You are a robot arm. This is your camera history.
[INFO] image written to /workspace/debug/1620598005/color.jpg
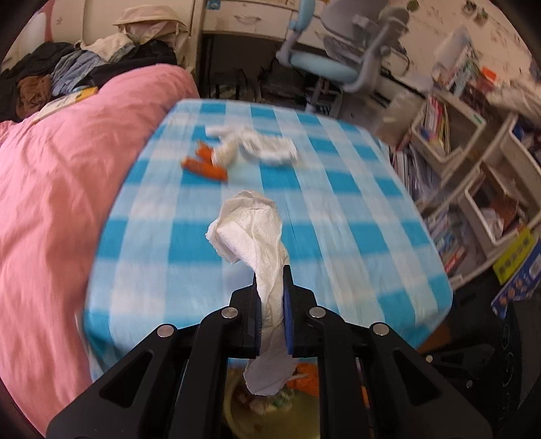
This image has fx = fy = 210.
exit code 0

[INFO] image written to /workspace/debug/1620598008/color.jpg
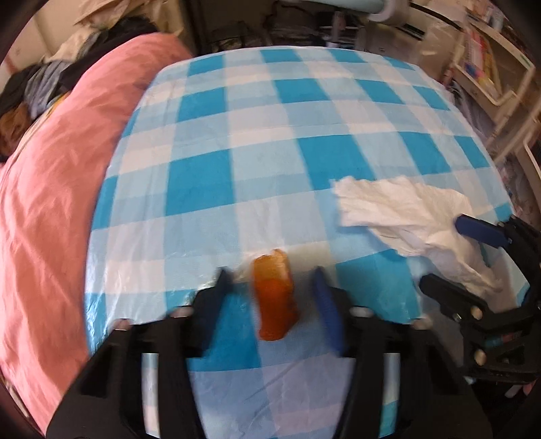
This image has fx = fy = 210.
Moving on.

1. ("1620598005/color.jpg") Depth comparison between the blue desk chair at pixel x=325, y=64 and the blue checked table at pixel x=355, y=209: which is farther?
the blue desk chair
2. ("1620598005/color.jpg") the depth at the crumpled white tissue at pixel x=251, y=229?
11.3 cm
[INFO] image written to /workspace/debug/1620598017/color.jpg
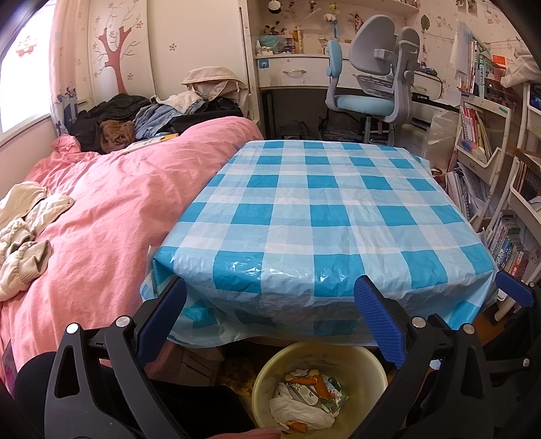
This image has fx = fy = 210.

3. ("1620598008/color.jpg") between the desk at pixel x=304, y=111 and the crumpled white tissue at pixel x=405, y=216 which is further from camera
the desk
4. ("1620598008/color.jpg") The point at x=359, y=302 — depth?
11.4 cm
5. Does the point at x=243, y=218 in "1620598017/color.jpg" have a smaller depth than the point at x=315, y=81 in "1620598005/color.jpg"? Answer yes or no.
yes
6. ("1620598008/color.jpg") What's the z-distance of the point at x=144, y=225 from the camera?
13.8 cm
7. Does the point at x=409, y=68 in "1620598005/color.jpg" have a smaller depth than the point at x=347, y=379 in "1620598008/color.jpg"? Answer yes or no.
no
